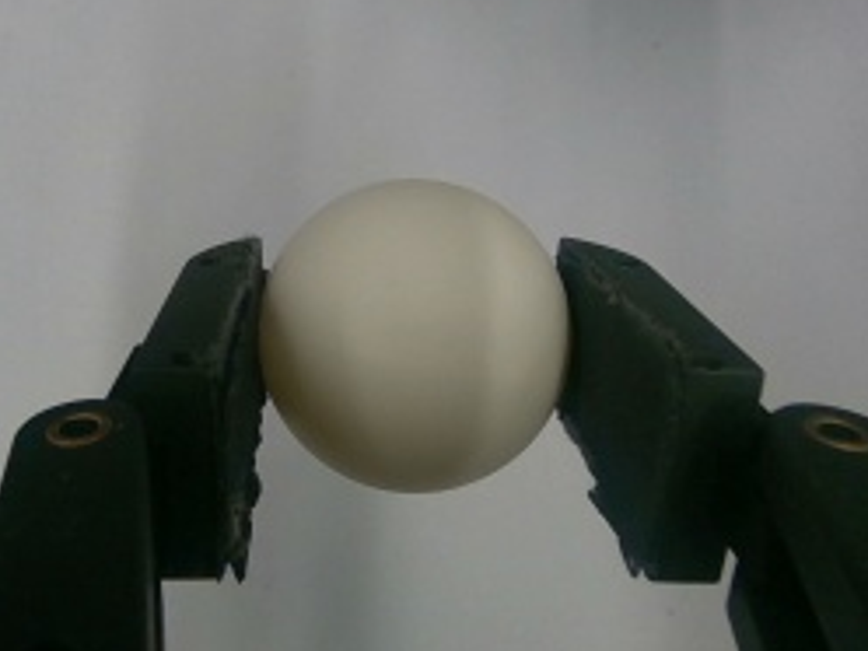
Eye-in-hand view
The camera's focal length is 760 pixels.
| the white ball measured width | 3.3 centimetres |
| the white ball depth | 7.7 centimetres |
